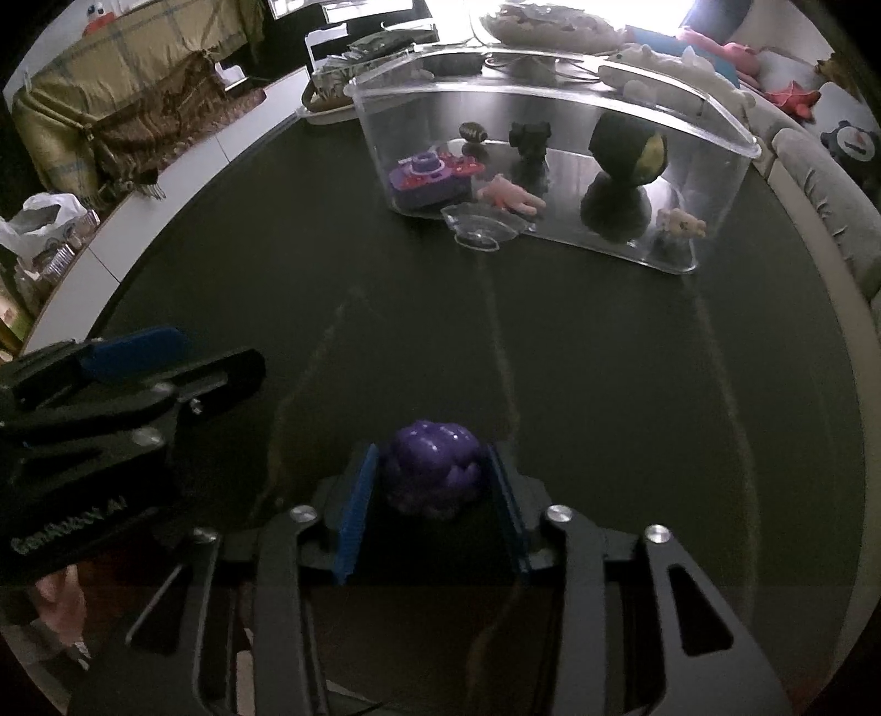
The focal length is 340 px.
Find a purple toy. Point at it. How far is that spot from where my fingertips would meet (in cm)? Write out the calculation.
Where the fingertips would meet: pixel (434, 452), depth ≈ 12.9 cm
Purple toy: pixel (429, 466), depth ≈ 10.3 cm
Ahead = object depth - fingertip depth = 10.3 - 12.9 = -2.6 cm
Right of the fingertips ≈ -0.2 cm
Down from the fingertips ≈ -0.3 cm
Distance = √(ahead² + right² + down²) = √((-2.6)² + (-0.2)² + (-0.3)²) = 2.6 cm
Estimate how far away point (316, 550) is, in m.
0.068
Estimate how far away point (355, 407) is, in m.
0.153
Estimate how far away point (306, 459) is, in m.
0.143
